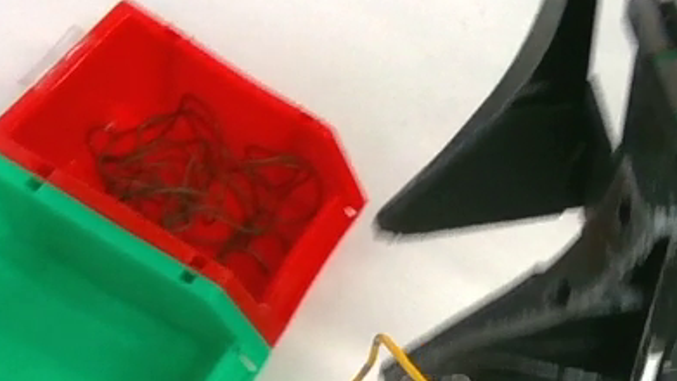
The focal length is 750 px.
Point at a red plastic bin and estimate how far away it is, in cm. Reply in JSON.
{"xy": [146, 127], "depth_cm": 47.3}
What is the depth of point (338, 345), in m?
0.484
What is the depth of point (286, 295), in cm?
43.9
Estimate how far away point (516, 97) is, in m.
0.251
